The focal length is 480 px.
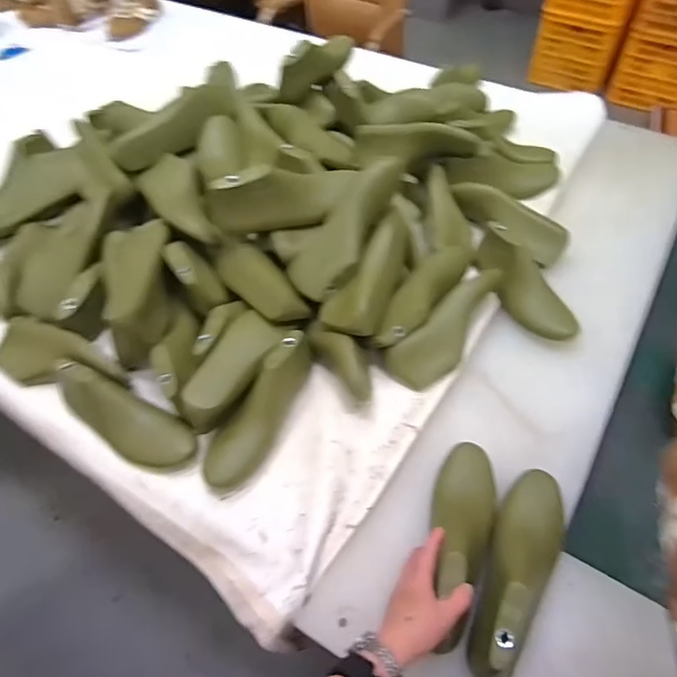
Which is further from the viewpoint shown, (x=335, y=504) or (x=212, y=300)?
(x=212, y=300)

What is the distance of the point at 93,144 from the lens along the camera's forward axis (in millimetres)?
947

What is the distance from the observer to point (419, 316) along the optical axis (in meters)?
0.747

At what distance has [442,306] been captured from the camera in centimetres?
75.8

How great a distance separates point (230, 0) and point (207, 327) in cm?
230.8

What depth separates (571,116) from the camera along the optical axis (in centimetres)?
122.1

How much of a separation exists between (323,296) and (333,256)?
6.5cm

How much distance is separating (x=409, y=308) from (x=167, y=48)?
1423 millimetres

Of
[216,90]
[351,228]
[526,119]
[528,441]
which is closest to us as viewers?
[528,441]

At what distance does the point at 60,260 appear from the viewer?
889mm

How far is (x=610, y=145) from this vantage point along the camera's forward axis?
1251mm

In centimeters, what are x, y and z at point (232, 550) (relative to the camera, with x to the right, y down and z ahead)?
(-14.1, 28.5, 63.4)

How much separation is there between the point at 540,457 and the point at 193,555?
1.641ft

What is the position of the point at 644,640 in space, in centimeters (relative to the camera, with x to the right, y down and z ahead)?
(36.8, 36.5, 53.0)

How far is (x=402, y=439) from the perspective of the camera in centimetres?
68.6

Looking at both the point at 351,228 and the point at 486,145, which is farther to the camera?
the point at 486,145

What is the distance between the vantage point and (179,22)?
1.709 meters

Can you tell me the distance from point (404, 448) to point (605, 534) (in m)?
0.316

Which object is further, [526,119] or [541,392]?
[526,119]

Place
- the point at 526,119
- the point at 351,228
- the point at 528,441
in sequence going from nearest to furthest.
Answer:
the point at 528,441
the point at 351,228
the point at 526,119

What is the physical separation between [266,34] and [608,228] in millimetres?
1387

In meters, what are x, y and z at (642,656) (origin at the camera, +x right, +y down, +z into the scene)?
(0.365, 0.383, 0.527)

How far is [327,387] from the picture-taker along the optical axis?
75.6 cm
